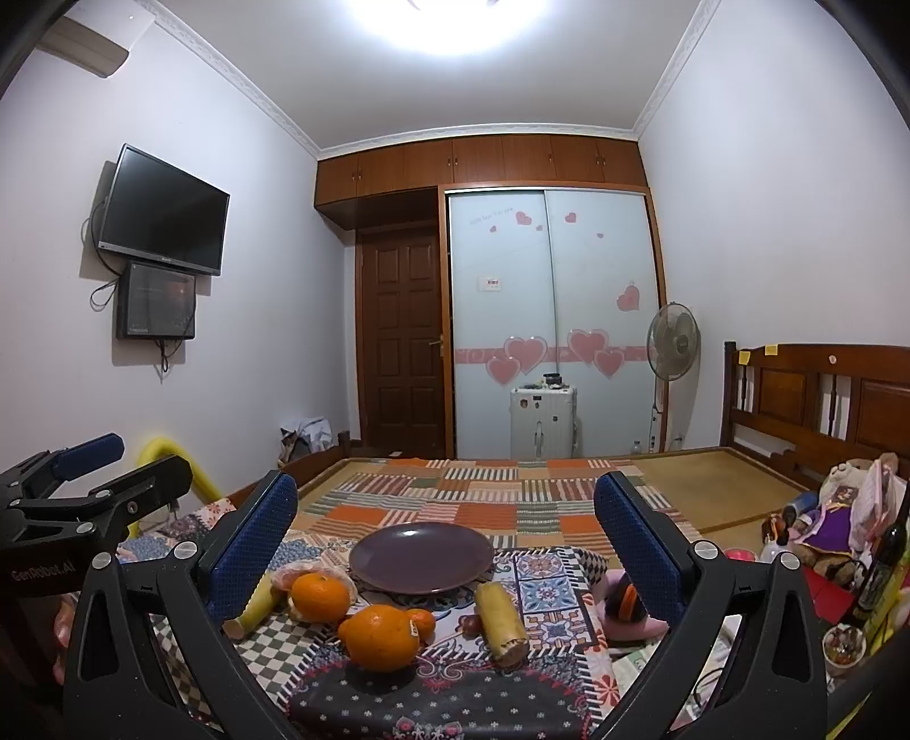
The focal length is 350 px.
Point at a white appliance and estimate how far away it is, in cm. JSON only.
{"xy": [541, 412], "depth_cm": 191.1}
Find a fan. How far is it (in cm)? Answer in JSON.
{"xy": [674, 337], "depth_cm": 160.4}
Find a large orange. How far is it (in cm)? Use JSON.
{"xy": [380, 638], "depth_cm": 22.9}
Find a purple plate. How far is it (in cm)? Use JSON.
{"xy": [418, 558], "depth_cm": 44.9}
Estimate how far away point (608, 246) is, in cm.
213.0
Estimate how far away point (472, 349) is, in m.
2.360
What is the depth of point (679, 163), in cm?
148.4
